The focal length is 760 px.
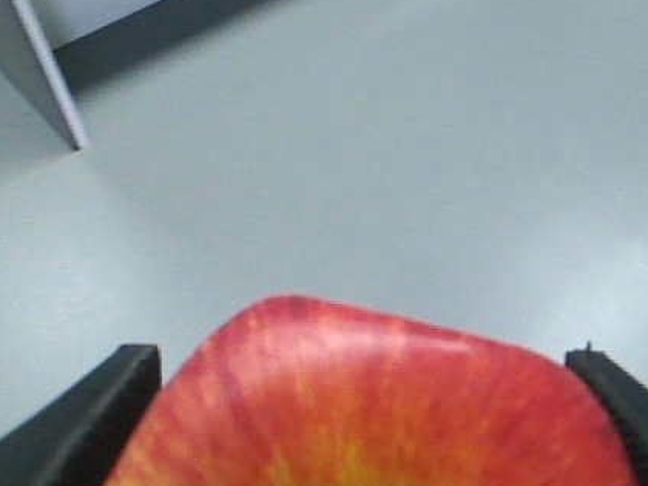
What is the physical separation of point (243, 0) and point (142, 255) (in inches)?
29.72

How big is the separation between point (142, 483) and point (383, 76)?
159.3 cm

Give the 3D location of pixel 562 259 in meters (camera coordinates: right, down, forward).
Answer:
(0.419, 0.030, 1.323)

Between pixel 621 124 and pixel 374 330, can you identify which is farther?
pixel 621 124

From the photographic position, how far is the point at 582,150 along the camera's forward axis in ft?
4.849

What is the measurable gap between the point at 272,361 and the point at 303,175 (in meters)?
1.382

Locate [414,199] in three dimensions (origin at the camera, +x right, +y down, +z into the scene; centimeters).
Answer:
(17.0, -8.2, 142.7)

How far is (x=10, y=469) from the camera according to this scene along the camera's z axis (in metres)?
0.094

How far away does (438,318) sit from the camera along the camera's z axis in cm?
126.5

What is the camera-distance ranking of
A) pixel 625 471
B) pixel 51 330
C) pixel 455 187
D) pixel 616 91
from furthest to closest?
1. pixel 616 91
2. pixel 455 187
3. pixel 51 330
4. pixel 625 471

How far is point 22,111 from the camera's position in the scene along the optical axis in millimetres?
1629

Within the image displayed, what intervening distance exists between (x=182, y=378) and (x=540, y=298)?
1.234m

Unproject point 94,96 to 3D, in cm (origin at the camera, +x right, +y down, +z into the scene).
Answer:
(-48.6, -31.3, 164.7)

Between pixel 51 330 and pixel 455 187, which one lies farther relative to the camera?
pixel 455 187

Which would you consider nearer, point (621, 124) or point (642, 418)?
point (642, 418)

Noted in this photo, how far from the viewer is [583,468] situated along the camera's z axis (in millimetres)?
97

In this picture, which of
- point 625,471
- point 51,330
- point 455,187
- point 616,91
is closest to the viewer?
point 625,471

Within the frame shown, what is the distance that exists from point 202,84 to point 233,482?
63.76 inches

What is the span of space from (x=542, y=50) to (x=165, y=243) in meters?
0.920

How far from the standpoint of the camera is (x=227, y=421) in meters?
0.100

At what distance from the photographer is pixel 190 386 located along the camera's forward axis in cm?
10.6

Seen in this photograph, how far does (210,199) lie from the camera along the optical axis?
145.6cm

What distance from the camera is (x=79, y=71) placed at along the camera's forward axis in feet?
5.571
